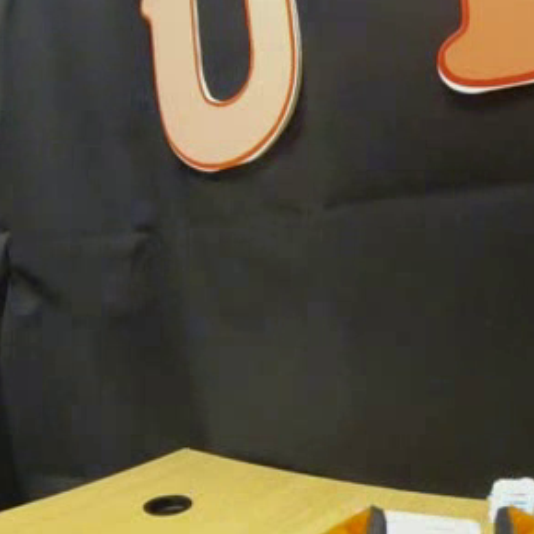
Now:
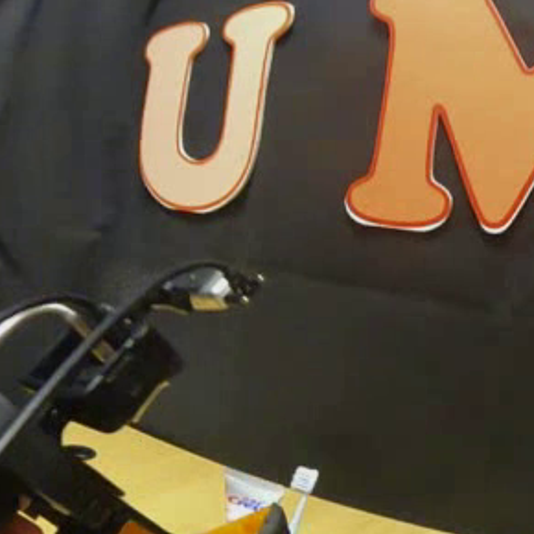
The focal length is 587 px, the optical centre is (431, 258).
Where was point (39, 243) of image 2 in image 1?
[73, 264]
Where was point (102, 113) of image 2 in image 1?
[110, 100]
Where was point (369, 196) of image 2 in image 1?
[470, 53]
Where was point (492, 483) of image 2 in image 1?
out of view
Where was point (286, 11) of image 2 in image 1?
out of view
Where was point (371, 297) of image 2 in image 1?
[519, 199]
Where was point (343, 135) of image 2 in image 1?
out of view
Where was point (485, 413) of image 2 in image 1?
out of view
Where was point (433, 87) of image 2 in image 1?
out of view
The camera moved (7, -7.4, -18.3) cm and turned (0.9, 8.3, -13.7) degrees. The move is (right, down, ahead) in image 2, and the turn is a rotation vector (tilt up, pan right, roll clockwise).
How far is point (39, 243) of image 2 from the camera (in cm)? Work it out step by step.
Same point in image 1: (73, 264)
Lens distortion: too large to triangulate
Depth by eye: about 74.1 cm
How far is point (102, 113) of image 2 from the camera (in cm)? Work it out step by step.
Same point in image 1: (110, 100)
Lens distortion: too large to triangulate
Depth by eye: about 73.7 cm
